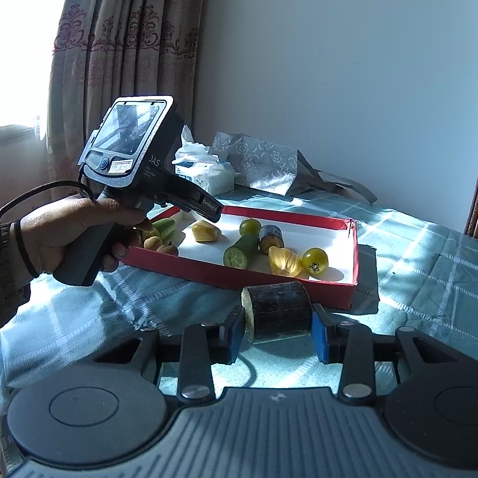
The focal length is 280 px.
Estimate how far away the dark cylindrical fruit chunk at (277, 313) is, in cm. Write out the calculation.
Actual span ≈ 2.8 cm
Edges: (273, 284), (281, 339)
Span in the image = sqrt((281 - 273)^2 + (339 - 284)^2) = 56 px
Depth = focal length * actual span / span in the image = 280 * 2.8 / 56 = 14.0 cm
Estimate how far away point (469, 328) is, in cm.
26.2
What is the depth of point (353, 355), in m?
0.073
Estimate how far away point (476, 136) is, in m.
0.558
